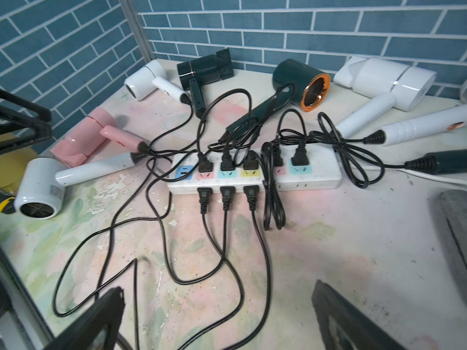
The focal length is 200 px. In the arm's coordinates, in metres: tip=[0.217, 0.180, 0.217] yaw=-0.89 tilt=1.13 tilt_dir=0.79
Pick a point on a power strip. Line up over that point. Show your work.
Power strip: pixel (319, 175)
Spot straight below the gripper: (247, 323)
Offset right in the image ~ 0.135 m
Offset up in the image ~ 0.181 m
Image right, in the arm's axes = (cos(yaw), sin(yaw)) = (cos(-0.89), sin(-0.89)) = (0.629, -0.777)
Image up, in the arm's axes = (-sin(yaw), cos(yaw)) = (0.777, 0.629)
Move = offset right * image right + offset up * image up = 0.135 * (0.629, -0.777) + 0.181 * (0.777, 0.629) = (0.226, 0.009) m
New position = tip + move = (0.217, 0.180) + (0.226, 0.009) = (0.443, 0.189) m
Length of the move = sqrt(0.226**2 + 0.009**2) = 0.226 m
Lined up to begin with (within 0.02 m)? 0.226 >= 0.02, so no
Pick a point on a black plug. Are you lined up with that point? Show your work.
Black plug: pixel (227, 190)
Spot straight below the gripper: (247, 323)
Offset right in the image ~ -0.013 m
Offset up in the image ~ 0.176 m
Image right, in the arm's axes = (cos(yaw), sin(yaw)) = (cos(-0.89), sin(-0.89)) = (0.629, -0.777)
Image up, in the arm's axes = (-sin(yaw), cos(yaw)) = (0.777, 0.629)
Move = offset right * image right + offset up * image up = -0.013 * (0.629, -0.777) + 0.176 * (0.777, 0.629) = (0.129, 0.121) m
New position = tip + move = (0.217, 0.180) + (0.129, 0.121) = (0.346, 0.301) m
Length of the move = sqrt(0.129**2 + 0.121**2) = 0.177 m
Lined up (within 0.02 m)? 0.177 >= 0.02, so no
